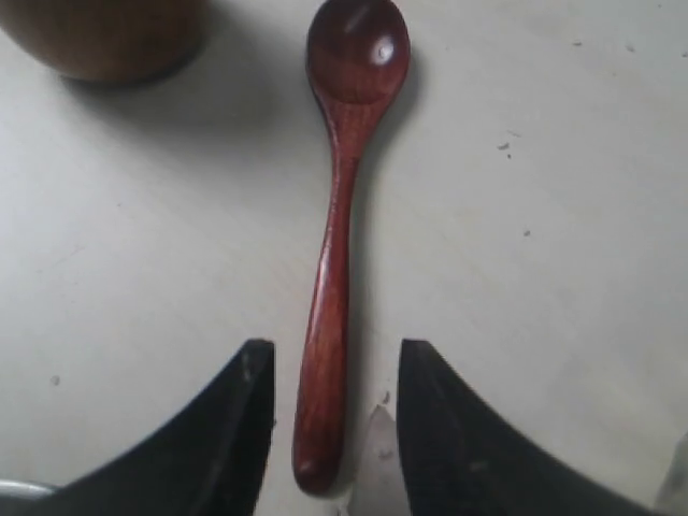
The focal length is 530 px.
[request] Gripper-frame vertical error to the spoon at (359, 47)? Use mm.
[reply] 68 mm up.
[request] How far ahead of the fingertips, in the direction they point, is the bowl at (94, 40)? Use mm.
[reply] 78 mm.
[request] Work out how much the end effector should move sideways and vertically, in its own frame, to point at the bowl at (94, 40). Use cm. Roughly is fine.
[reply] 8 cm to the left, 7 cm up.
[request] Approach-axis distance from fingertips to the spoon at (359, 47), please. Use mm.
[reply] 117 mm.
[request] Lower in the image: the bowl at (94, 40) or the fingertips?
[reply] The fingertips.
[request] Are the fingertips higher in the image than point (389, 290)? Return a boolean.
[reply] False.
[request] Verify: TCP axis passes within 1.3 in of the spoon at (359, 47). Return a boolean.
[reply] False
